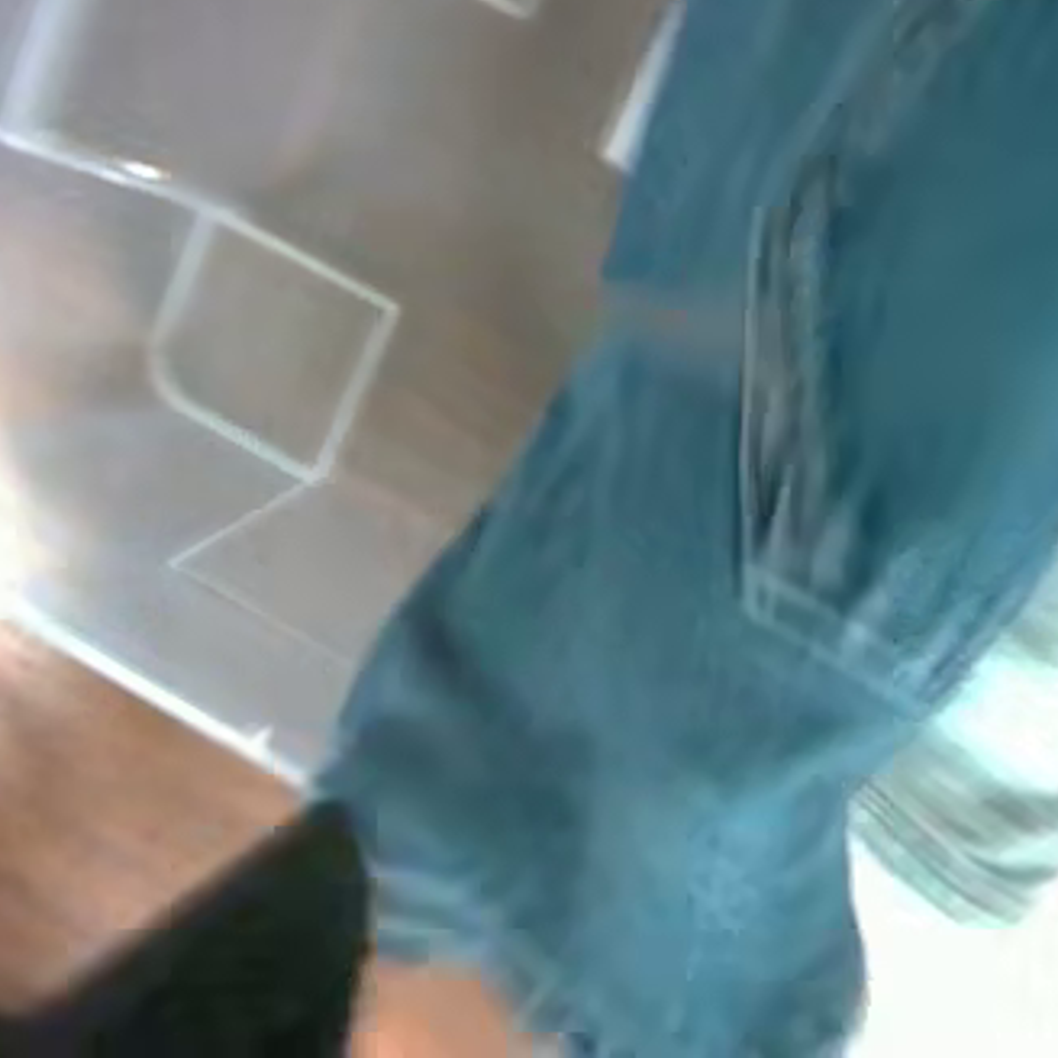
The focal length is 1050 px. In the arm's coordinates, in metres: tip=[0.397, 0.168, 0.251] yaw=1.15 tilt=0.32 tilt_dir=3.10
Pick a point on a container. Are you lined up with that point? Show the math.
Container: pixel (208, 191)
Where the gripper would land: (775, 477)
Error right in the image ≈ -0.201 m
Error up in the image ≈ 0.096 m
Image right, in the arm's axes = (cos(yaw), sin(yaw)) = (cos(1.15), sin(1.15)) = (0.408, 0.913)
Image up, in the arm's axes = (-sin(yaw), cos(yaw)) = (-0.913, 0.408)
Move = error right * image right + error up * image up = -0.201 * (0.408, 0.913) + 0.096 * (-0.913, 0.408) = (-0.170, -0.144) m
Target = tip + move = (0.397, 0.168) + (-0.170, -0.144) = (0.227, 0.024) m
Distance to move = sqrt((-0.170)^2 + (-0.144)^2) = 0.223 m
Lined up (within 0.02 m)? 0.223 >= 0.02, so no
